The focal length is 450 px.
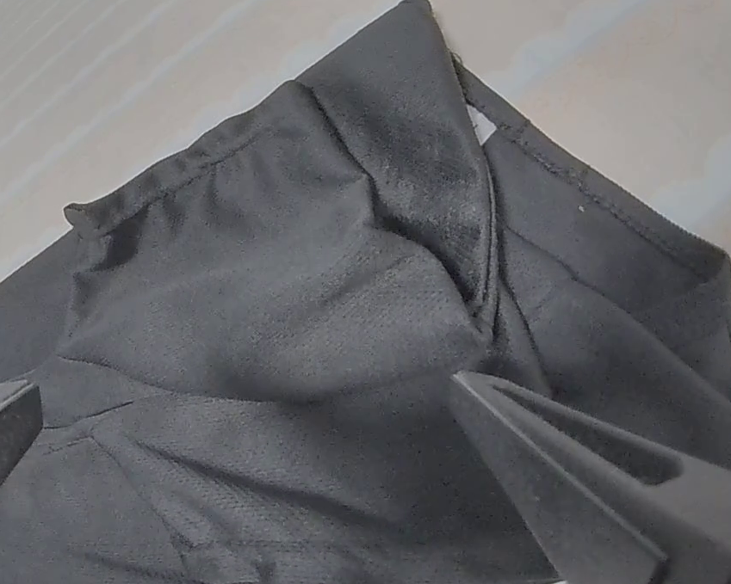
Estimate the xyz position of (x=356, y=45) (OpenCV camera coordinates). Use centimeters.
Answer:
(0.1, -10.4, 17.5)

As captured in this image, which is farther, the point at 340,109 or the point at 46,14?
the point at 46,14

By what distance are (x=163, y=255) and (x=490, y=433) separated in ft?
0.51

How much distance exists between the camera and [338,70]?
0.572 ft

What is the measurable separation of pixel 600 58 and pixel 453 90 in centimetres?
6.1

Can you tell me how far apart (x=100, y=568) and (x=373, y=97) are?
0.745 ft

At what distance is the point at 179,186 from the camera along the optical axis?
192mm

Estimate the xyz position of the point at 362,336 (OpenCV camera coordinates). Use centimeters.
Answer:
(-0.1, 1.4, 14.3)

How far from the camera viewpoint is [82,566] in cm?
16.5

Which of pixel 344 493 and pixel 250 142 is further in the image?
pixel 250 142

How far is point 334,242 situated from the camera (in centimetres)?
15.2

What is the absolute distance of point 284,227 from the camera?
0.555 feet

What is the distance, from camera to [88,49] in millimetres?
297

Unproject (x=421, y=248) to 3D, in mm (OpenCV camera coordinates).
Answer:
(17, -13, 142)

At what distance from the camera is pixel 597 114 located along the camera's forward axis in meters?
0.15

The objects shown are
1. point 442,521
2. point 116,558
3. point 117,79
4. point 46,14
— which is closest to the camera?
point 442,521

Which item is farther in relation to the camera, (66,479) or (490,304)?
(66,479)

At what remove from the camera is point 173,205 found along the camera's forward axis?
0.19 meters

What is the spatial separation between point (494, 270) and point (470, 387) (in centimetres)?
5.5

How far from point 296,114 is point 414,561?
0.533 ft

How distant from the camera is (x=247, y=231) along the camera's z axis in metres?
0.18

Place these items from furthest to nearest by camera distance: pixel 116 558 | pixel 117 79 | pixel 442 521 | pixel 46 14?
pixel 46 14, pixel 117 79, pixel 116 558, pixel 442 521

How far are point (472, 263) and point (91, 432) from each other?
0.574 feet
